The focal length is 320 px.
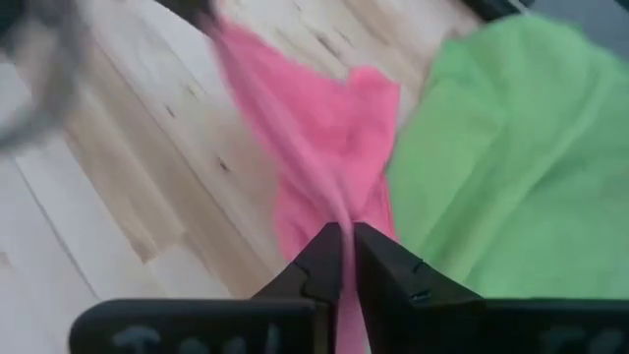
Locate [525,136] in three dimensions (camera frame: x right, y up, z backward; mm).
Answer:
(187, 38, -283)

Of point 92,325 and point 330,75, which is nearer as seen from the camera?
point 92,325

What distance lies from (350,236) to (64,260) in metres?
0.289

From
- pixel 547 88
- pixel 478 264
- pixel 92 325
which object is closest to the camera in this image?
pixel 92 325

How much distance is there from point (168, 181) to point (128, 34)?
0.164m

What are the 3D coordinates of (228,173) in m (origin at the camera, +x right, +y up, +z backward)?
(-0.079, 0.005, -0.290)

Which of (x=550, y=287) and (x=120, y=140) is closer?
(x=550, y=287)

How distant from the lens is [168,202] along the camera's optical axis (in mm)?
283

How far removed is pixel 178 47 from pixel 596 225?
0.415 meters

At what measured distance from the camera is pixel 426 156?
283 mm

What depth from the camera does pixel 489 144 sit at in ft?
0.930

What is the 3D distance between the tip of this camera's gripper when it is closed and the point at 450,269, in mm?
182

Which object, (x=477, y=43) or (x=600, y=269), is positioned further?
(x=477, y=43)

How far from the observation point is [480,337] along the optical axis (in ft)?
0.120

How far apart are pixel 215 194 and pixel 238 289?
0.277 ft

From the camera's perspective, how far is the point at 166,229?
277mm

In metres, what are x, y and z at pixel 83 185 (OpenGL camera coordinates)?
(-0.209, -0.006, -0.285)

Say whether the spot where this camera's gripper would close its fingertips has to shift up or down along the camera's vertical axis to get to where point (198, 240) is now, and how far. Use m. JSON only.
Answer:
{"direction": "down", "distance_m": 0.034}

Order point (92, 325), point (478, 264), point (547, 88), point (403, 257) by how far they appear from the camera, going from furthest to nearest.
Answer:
point (547, 88) > point (478, 264) > point (403, 257) > point (92, 325)

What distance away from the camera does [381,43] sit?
323mm

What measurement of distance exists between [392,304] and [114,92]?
0.339m

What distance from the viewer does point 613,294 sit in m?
0.260

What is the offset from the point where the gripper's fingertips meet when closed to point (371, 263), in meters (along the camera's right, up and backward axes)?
(0.003, -0.002, 0.031)

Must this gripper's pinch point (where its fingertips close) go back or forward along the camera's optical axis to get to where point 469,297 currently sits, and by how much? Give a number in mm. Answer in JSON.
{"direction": "back", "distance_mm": 52}

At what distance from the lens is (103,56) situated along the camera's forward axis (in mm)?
316

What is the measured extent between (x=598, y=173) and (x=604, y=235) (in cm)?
5.2

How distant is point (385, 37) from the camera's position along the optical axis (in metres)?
0.324
